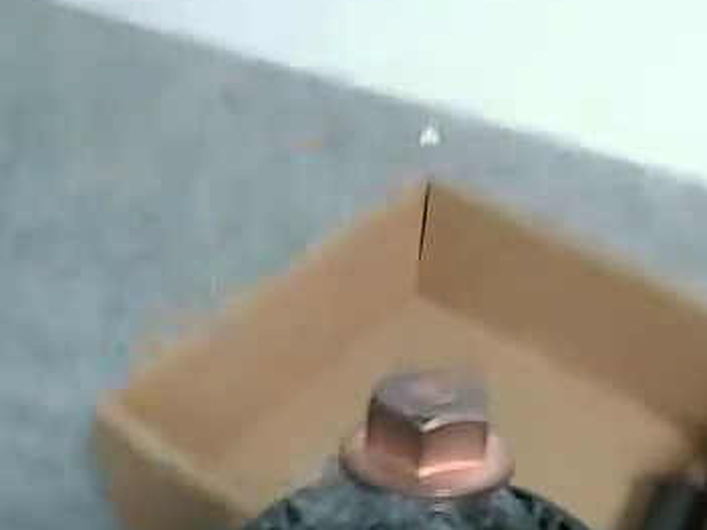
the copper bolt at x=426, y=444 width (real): 1.8 cm
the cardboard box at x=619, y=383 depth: 32.6 cm
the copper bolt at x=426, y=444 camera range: 10.3 cm
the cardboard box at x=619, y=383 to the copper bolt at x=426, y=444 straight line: 23.0 cm
